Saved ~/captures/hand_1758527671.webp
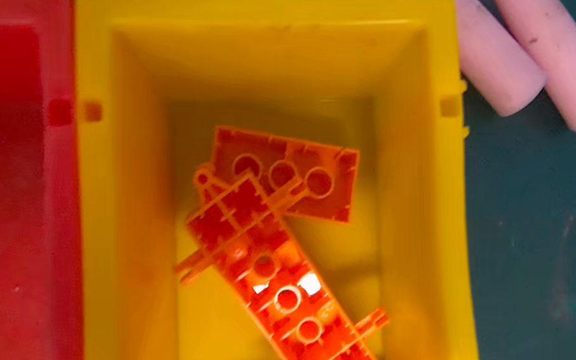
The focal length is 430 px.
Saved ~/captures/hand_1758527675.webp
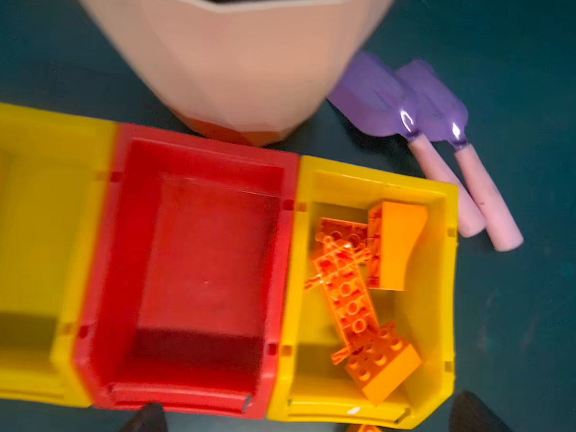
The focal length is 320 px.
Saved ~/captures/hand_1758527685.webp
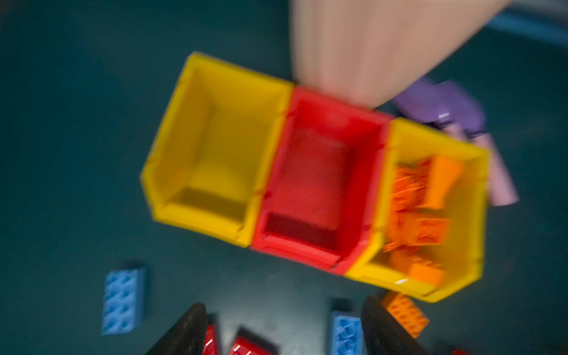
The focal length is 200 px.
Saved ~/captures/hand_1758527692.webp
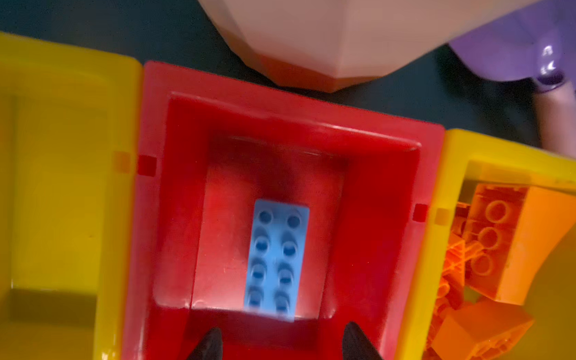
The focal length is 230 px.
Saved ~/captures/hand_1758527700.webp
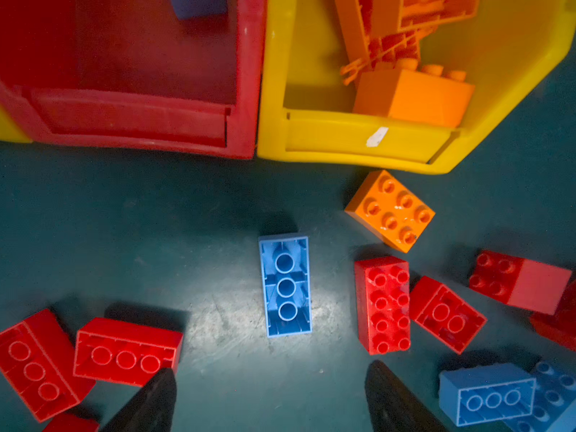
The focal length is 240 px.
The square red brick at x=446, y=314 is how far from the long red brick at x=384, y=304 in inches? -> 2.0 inches
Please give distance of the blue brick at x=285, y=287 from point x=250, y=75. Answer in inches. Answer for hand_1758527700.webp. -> 4.8 inches
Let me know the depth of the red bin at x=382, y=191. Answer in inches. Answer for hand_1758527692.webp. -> 4.8 inches
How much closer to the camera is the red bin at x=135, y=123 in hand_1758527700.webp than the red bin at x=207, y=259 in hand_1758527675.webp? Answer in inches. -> 6.2 inches
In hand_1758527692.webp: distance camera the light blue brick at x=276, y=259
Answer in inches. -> 5.1 inches
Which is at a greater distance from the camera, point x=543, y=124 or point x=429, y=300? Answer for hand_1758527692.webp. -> point x=543, y=124
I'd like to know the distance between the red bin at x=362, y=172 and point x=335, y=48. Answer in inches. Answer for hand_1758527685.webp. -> 5.1 inches
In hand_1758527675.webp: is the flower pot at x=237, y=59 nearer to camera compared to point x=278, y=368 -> yes
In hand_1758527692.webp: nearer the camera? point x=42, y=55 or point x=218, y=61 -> point x=42, y=55
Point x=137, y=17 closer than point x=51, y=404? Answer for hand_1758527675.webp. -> yes
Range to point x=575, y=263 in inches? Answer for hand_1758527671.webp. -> 8.4 inches
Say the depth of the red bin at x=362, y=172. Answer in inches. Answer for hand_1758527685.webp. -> 9.7 inches
